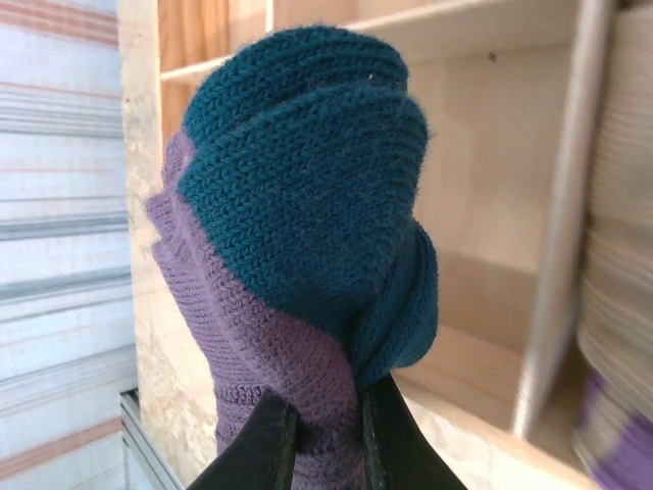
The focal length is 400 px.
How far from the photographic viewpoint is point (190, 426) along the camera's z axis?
398 millimetres

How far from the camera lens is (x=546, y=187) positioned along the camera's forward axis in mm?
134

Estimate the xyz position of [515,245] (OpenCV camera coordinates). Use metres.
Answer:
(0.069, 0.001, 0.143)

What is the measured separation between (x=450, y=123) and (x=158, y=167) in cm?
29.7

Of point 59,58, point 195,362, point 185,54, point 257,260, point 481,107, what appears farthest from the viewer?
point 59,58

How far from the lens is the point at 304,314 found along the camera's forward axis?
0.068 meters

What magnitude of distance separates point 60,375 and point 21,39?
39.0 cm

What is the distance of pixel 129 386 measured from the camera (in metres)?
0.573

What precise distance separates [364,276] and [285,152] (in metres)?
0.025

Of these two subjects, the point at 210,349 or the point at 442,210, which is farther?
the point at 442,210

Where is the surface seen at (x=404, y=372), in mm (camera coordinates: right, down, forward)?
(26, 42, 131)

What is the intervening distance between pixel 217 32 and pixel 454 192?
188mm

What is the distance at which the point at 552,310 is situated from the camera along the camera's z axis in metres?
0.099

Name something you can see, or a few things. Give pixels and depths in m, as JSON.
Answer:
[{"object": "purple sock", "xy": [270, 352], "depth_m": 0.065}]

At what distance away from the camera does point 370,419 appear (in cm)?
6.5

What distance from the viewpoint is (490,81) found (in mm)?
143

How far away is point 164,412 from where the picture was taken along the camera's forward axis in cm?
44.8

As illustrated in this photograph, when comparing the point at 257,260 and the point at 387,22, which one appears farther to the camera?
the point at 387,22
